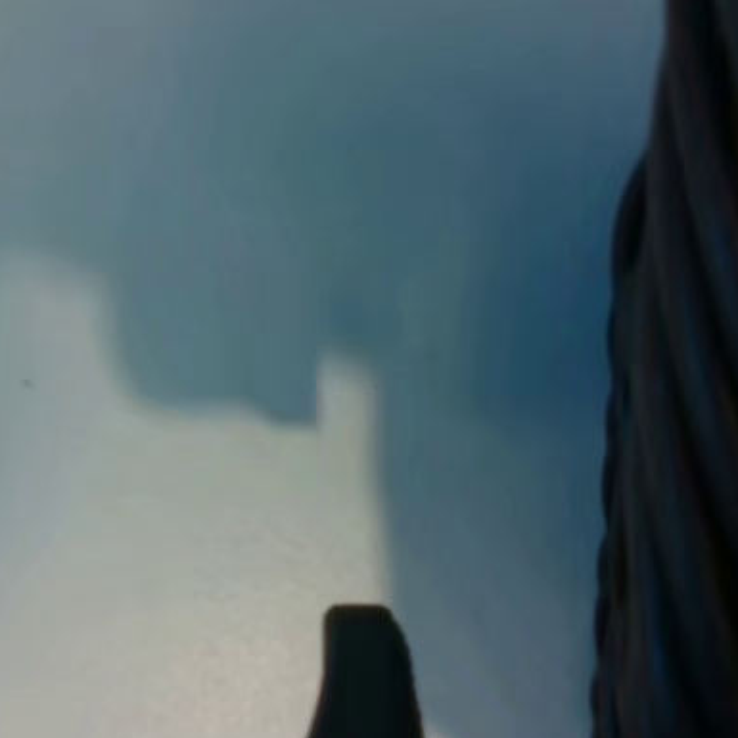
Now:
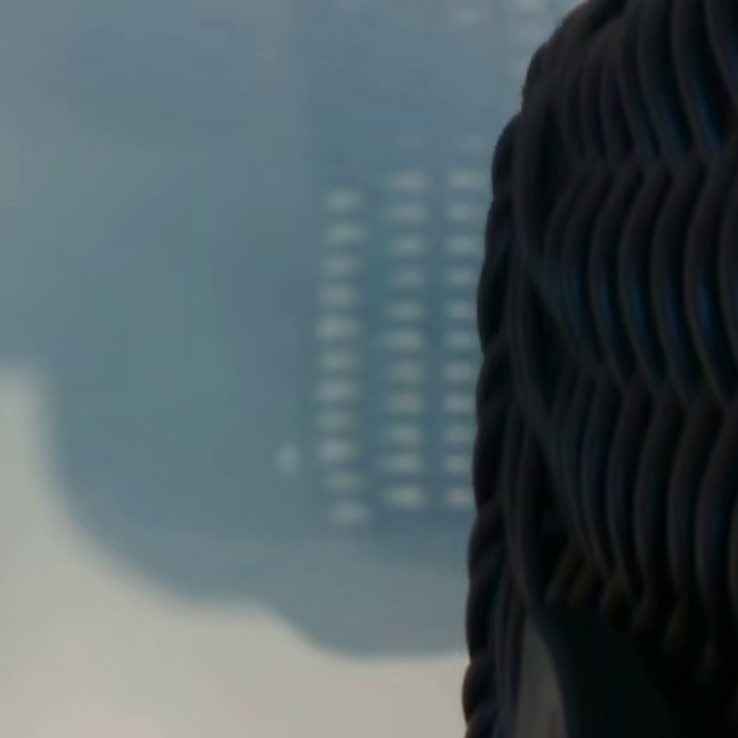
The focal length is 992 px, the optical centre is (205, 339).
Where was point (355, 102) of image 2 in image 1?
out of view
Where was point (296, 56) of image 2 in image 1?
out of view
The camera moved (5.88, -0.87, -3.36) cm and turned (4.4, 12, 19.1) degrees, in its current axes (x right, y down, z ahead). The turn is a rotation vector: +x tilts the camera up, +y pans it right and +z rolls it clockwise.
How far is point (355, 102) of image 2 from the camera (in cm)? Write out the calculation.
Same point in image 1: out of view, so can't triangulate
Depth by eye ~ 20.2 cm
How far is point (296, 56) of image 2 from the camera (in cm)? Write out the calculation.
Same point in image 1: out of view, so can't triangulate
Depth by eye ~ 19.8 cm
